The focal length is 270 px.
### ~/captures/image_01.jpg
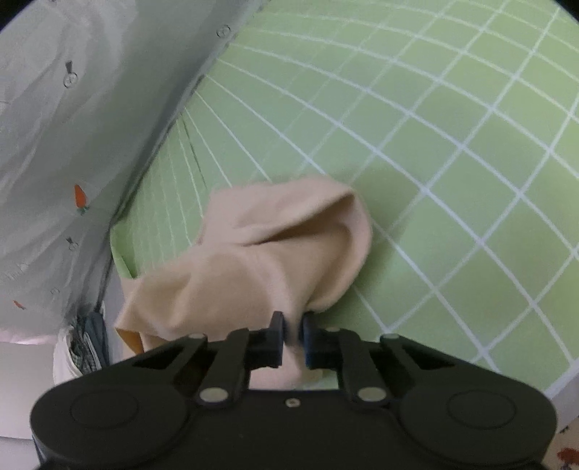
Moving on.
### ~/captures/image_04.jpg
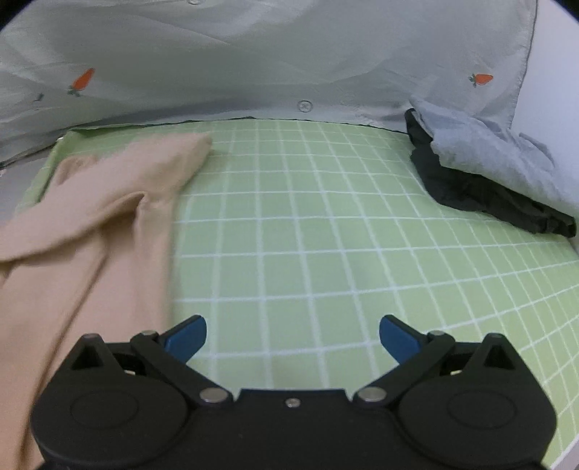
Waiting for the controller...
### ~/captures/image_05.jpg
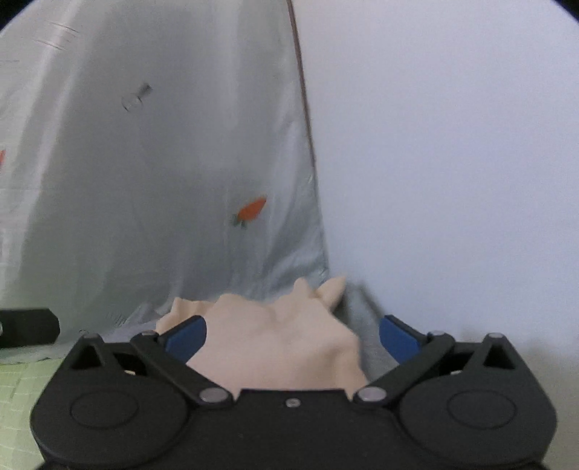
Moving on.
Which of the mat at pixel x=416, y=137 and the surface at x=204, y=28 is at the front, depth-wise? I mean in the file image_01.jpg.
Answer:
The mat at pixel x=416, y=137.
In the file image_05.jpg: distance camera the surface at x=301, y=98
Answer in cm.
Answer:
37.7 cm.
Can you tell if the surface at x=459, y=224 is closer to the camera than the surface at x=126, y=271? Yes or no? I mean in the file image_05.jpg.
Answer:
Yes.
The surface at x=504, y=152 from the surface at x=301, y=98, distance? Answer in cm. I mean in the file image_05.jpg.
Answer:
33.0 cm.
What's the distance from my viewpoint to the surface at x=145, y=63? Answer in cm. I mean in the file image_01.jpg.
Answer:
35.5 cm.
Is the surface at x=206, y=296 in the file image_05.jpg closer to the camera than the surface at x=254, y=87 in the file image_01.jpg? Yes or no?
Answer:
No.
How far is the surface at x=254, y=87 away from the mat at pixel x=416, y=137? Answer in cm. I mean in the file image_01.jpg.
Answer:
21.8 cm.
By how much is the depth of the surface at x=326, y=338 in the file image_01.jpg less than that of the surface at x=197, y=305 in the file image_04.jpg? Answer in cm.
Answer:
9.7 cm.
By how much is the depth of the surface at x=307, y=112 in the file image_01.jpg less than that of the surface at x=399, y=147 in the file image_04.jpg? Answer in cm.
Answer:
21.4 cm.
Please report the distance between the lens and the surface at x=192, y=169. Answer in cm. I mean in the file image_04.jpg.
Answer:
31.1 cm.
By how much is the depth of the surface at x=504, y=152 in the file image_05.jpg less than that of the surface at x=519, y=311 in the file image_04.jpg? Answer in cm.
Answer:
7.9 cm.
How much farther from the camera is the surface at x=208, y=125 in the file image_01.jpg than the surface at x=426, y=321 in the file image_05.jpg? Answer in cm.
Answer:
9.4 cm.
